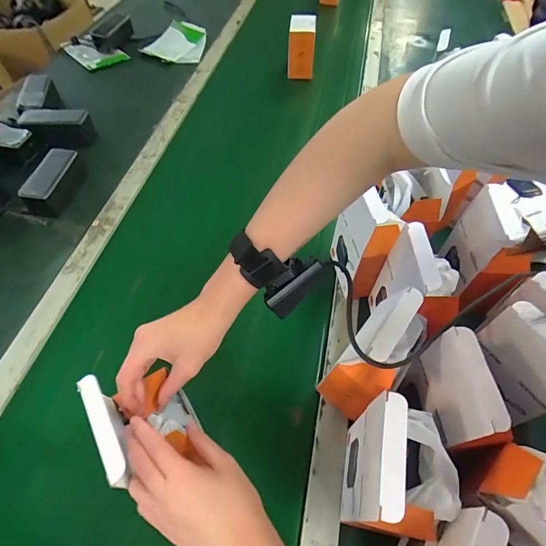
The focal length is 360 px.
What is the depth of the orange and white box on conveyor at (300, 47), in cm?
91.3
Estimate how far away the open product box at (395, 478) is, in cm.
34.6
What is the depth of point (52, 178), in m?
0.63
